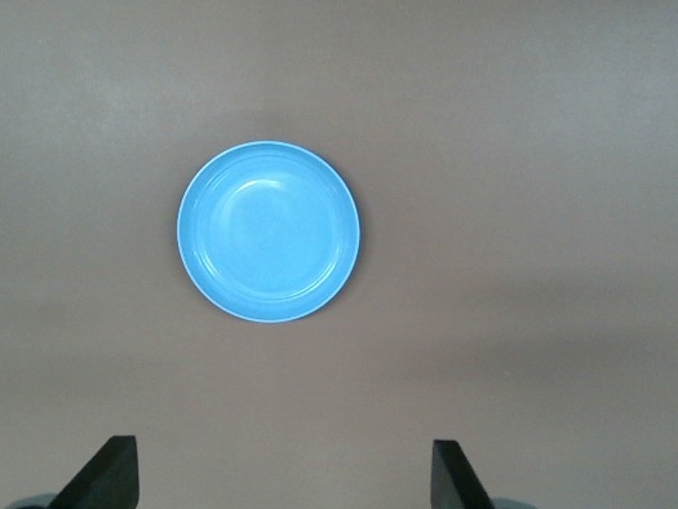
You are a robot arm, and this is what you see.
So how far away from us is pixel column 588, row 270 in this picture, in cm?

58.0 cm.

Depth reading at pixel column 553, row 496, in cm?

62.0 cm.

Between pixel column 588, row 270 and pixel column 466, row 359, what's the distance, in cm?

17.2 cm.

What's the distance to pixel column 466, row 359 from the camera position, in cm?

59.3 cm.

How far is pixel column 589, row 22 from where the picture was taken, in cm?

54.1 cm.

